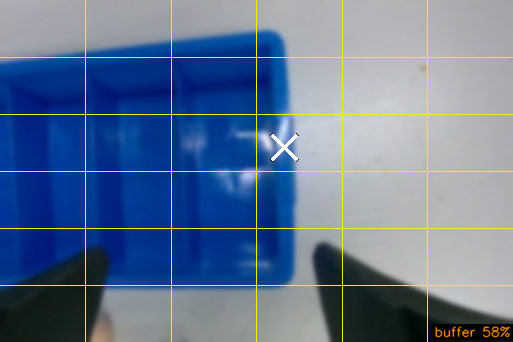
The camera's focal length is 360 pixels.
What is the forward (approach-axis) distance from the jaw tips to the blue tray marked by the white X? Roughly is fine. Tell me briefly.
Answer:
About 13 centimetres, forward only.
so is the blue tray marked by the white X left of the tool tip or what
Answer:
no
